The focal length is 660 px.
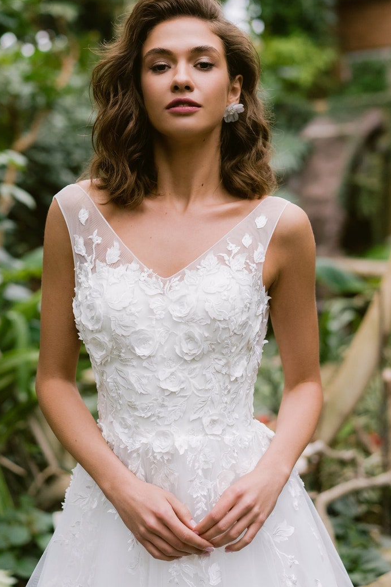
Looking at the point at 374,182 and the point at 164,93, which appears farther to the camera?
the point at 374,182

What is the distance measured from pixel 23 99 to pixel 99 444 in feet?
14.9

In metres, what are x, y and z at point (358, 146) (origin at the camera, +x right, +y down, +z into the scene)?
(2.61, -2.35, 10.55)

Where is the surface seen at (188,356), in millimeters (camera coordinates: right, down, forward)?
(-15, 146, 1530)

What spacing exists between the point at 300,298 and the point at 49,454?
218 cm

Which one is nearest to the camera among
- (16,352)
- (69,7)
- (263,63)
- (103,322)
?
(103,322)

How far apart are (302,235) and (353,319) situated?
5045 mm

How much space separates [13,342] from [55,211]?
1.97 meters

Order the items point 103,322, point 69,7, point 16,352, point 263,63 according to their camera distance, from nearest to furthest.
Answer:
point 103,322
point 16,352
point 69,7
point 263,63

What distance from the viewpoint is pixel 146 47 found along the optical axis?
1602mm

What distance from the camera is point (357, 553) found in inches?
123

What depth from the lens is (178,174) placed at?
1.69 metres

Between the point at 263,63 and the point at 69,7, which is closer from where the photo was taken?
the point at 69,7

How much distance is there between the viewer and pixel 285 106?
35.8 ft

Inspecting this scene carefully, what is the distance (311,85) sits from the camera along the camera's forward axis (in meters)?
12.0

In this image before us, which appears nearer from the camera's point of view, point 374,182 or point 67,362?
point 67,362

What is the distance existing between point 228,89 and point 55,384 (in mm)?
865

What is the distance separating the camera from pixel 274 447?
156 centimetres

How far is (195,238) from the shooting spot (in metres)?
1.60

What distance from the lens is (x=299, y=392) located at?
1.71 m

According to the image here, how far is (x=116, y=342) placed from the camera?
1530 millimetres

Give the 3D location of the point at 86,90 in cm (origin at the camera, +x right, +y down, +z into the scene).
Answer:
(-124, -231, 747)

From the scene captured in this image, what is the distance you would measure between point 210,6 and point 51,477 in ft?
8.42
